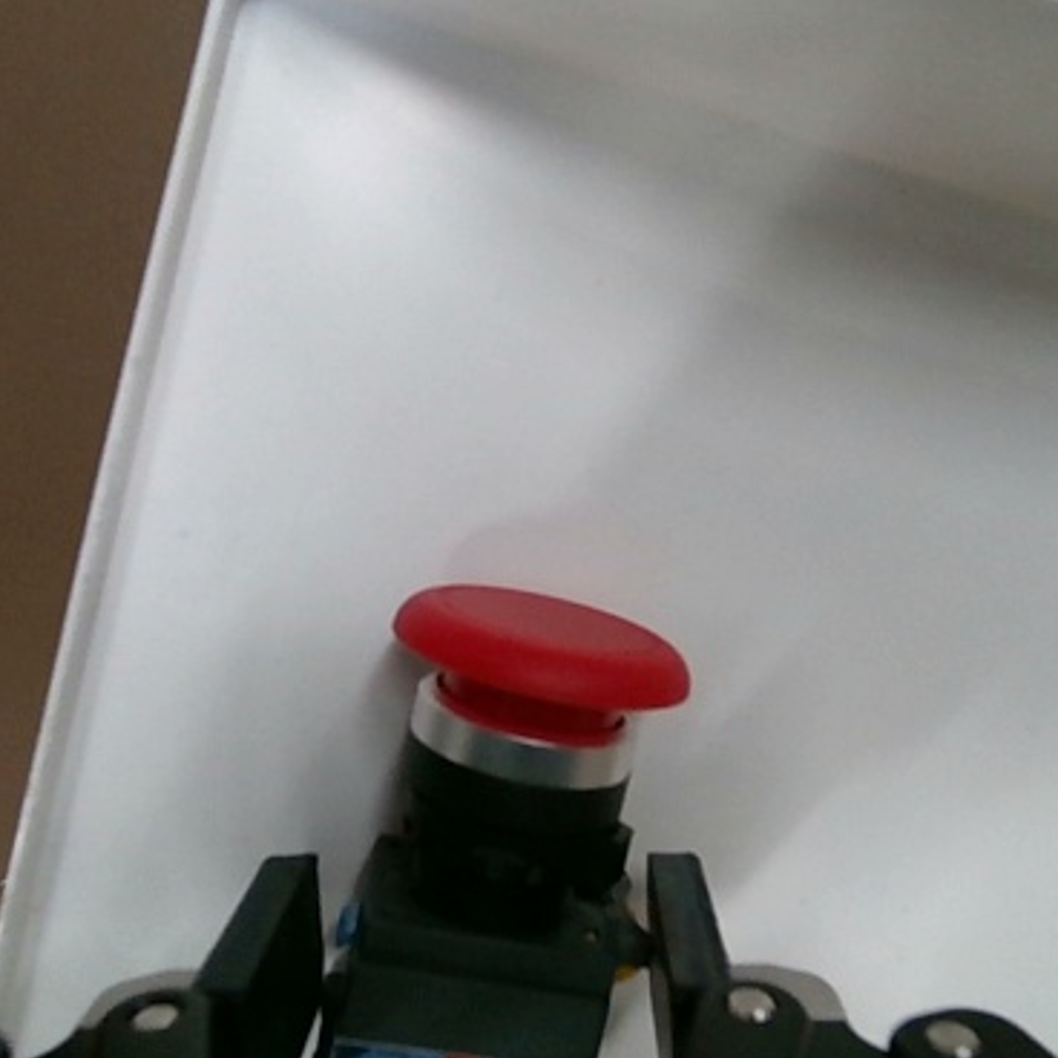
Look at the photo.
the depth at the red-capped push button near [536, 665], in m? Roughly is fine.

0.13

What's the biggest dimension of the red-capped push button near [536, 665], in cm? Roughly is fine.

4

